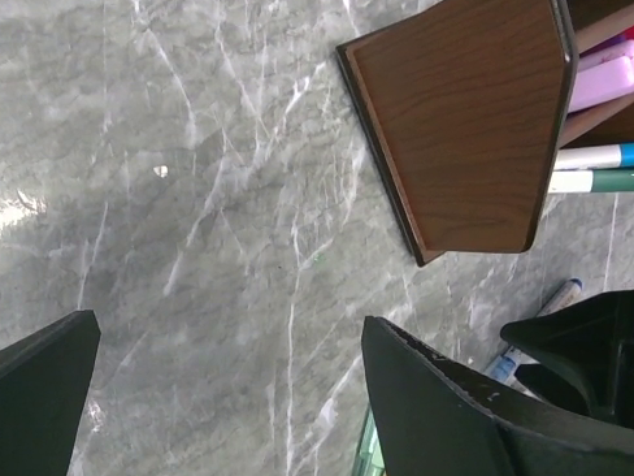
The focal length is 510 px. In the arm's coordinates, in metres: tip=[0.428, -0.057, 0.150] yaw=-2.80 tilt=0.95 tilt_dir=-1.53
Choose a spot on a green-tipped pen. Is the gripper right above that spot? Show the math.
Green-tipped pen: pixel (602, 181)
Spot straight below the gripper: (142, 297)
Error right in the image ≈ 0.244 m
Error up in the image ≈ 0.069 m
Image right, in the arm's axes = (cos(yaw), sin(yaw)) = (cos(-2.80), sin(-2.80)) = (-0.942, -0.335)
Image up, in the arm's axes = (-sin(yaw), cos(yaw)) = (0.335, -0.942)
Move = error right × image right + error up × image up = 0.244 × (-0.942, -0.335) + 0.069 × (0.335, -0.942) = (-0.207, -0.147) m
Target = tip + move = (0.428, -0.057) + (-0.207, -0.147) = (0.221, -0.204) m
Distance to move = √((-0.207)² + (-0.147)²) = 0.254 m
Lined up (within 0.02 m)? 0.254 ≥ 0.02, so no
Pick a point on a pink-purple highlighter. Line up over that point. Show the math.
Pink-purple highlighter: pixel (611, 77)
Spot straight below the gripper: (142, 297)
Error right in the image ≈ 0.190 m
Error up in the image ≈ 0.108 m
Image right, in the arm's axes = (cos(yaw), sin(yaw)) = (cos(-2.80), sin(-2.80)) = (-0.942, -0.335)
Image up, in the arm's axes = (-sin(yaw), cos(yaw)) = (0.335, -0.942)
Move = error right × image right + error up × image up = 0.190 × (-0.942, -0.335) + 0.108 × (0.335, -0.942) = (-0.143, -0.165) m
Target = tip + move = (0.428, -0.057) + (-0.143, -0.165) = (0.285, -0.222) m
Distance to move = √((-0.143)² + (-0.165)²) = 0.218 m
Lined up already (within 0.02 m)? 0.218 ≥ 0.02, so no
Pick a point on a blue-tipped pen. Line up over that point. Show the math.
Blue-tipped pen: pixel (615, 155)
Spot straight below the gripper: (142, 297)
Error right in the image ≈ 0.241 m
Error up in the image ≈ 0.082 m
Image right, in the arm's axes = (cos(yaw), sin(yaw)) = (cos(-2.80), sin(-2.80)) = (-0.942, -0.335)
Image up, in the arm's axes = (-sin(yaw), cos(yaw)) = (0.335, -0.942)
Move = error right × image right + error up × image up = 0.241 × (-0.942, -0.335) + 0.082 × (0.335, -0.942) = (-0.200, -0.158) m
Target = tip + move = (0.428, -0.057) + (-0.200, -0.158) = (0.228, -0.215) m
Distance to move = √((-0.200)² + (-0.158)²) = 0.255 m
Lined up already (within 0.02 m)? 0.255 ≥ 0.02, so no
